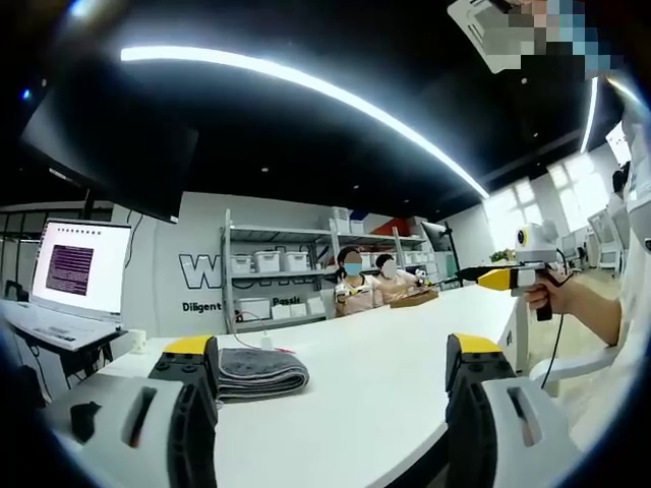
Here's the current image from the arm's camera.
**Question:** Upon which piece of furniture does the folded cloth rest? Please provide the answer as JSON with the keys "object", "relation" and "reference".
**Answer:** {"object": "folded cloth", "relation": "on", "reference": "white table"}

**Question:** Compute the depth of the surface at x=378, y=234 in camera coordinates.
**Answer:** ~14.8 feet

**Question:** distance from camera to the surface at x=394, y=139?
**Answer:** ~8.5 feet

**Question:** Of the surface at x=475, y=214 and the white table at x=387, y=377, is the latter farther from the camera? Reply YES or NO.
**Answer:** NO

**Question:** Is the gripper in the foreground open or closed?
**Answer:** The gripper is open.

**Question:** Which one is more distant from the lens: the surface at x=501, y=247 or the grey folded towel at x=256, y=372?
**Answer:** the surface at x=501, y=247

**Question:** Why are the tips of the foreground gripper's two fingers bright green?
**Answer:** The tips of the gripper's fingers are yellow, not bright green.

